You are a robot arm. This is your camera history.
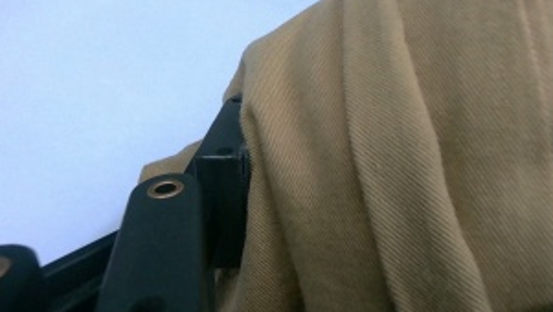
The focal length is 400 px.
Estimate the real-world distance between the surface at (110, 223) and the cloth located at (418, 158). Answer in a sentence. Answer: The distance from the surface at (110, 223) to the cloth located at (418, 158) is 166 millimeters.
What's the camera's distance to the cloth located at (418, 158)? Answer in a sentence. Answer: The photo places the cloth located at (418, 158) at a depth of 62 millimeters.
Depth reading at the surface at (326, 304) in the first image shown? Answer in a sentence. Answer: Seen from the camera, the surface at (326, 304) in the first image shown lies at a depth of 73 millimeters.
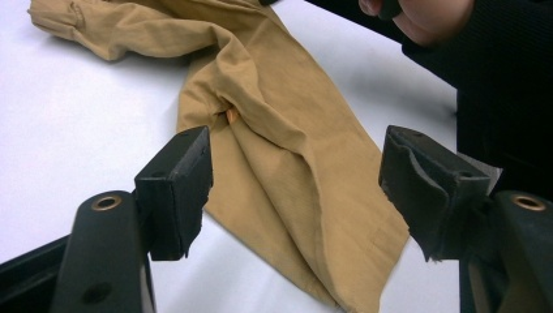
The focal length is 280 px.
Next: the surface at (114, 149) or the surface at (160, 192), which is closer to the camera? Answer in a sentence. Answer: Measured from the camera, the closer of the surface at (114, 149) and the surface at (160, 192) is the surface at (160, 192).
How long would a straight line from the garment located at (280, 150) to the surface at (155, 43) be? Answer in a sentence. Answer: The distance separating the garment located at (280, 150) and the surface at (155, 43) is roughly 152 millimeters.
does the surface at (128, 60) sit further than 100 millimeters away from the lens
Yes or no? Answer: yes
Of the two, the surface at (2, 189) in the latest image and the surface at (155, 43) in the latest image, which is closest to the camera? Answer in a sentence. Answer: Of the surface at (2, 189) in the latest image and the surface at (155, 43) in the latest image, the camera is closer to the surface at (2, 189) in the latest image.
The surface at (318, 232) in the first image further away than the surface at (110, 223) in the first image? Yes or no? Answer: no
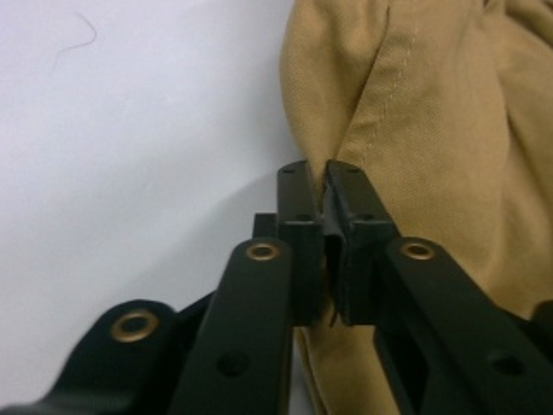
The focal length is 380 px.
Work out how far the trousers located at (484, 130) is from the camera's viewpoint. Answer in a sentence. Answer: Looking through the camera, the trousers located at (484, 130) are about 123 millimeters away.
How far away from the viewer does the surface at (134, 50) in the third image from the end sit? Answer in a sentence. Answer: The camera's distance to the surface at (134, 50) in the third image from the end comes out to 259 millimeters.
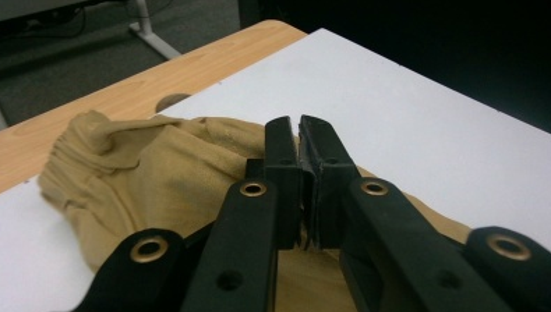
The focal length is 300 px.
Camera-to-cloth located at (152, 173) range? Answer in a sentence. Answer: The distance between the lens and the cloth located at (152, 173) is 185 millimeters.
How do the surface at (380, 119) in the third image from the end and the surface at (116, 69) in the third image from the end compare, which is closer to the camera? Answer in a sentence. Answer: Comparing how far the surface at (380, 119) in the third image from the end and the surface at (116, 69) in the third image from the end are from the camera, the nearer is the surface at (116, 69) in the third image from the end.
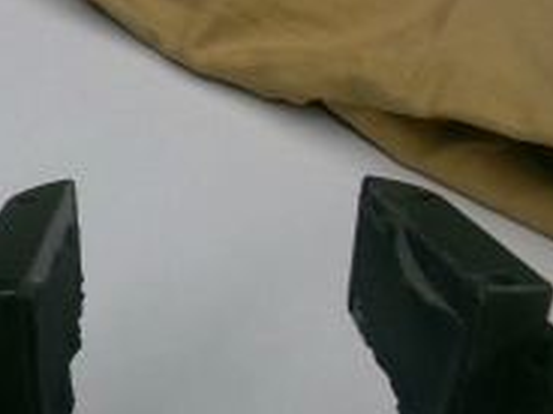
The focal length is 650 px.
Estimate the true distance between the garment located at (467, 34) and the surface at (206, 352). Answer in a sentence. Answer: A straight line from the garment located at (467, 34) to the surface at (206, 352) would be 186 millimeters long.
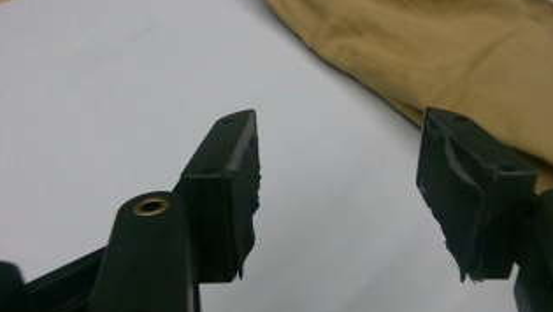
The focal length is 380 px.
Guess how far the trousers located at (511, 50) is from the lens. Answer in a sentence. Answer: From the lens, the trousers located at (511, 50) are about 246 millimeters away.
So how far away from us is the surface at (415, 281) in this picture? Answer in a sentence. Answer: Along the camera's viewing axis, the surface at (415, 281) is 161 millimeters out.
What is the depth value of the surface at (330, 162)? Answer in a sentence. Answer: The camera is separated from the surface at (330, 162) by 200 millimeters.
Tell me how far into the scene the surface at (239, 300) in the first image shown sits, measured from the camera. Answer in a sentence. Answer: The estimated depth of the surface at (239, 300) in the first image shown from the camera is 80 millimeters.
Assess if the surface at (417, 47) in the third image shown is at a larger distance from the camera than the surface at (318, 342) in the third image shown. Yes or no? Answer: yes
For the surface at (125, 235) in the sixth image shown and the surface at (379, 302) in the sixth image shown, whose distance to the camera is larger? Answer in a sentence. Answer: Comparing how far the surface at (125, 235) in the sixth image shown and the surface at (379, 302) in the sixth image shown are from the camera, the farther is the surface at (379, 302) in the sixth image shown.
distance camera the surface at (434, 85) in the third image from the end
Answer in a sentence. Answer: Along the camera's viewing axis, the surface at (434, 85) in the third image from the end is 372 millimeters out.
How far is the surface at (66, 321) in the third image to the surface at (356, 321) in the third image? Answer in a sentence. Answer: The surface at (356, 321) in the third image lies at a distance from the surface at (66, 321) in the third image of about 76 millimeters.
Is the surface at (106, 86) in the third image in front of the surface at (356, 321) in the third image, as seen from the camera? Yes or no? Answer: no
